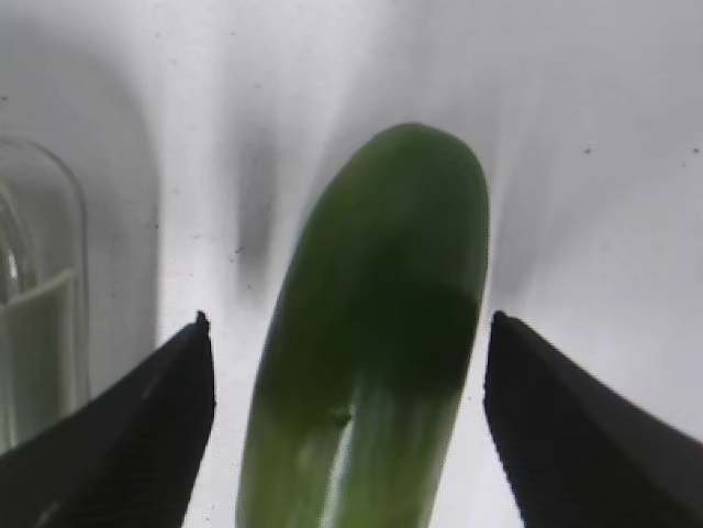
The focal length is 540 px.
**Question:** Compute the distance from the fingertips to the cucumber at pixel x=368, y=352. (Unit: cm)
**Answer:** 0.8 centimetres.

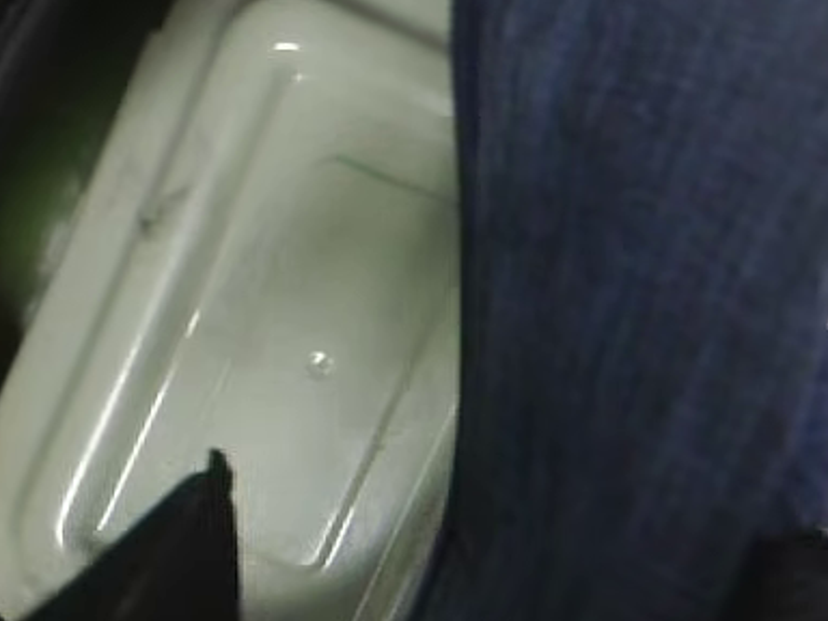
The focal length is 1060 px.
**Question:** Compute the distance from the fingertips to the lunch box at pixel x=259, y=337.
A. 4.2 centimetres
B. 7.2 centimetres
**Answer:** B

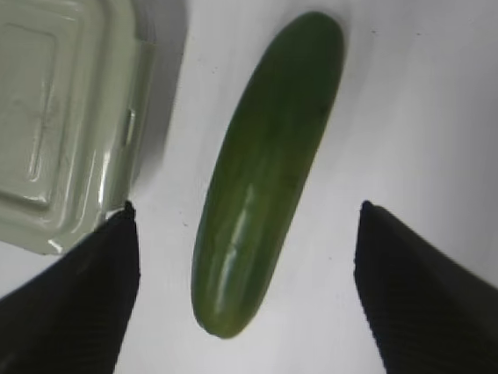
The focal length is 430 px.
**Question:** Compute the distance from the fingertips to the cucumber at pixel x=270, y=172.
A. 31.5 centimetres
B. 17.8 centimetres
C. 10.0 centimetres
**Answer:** C

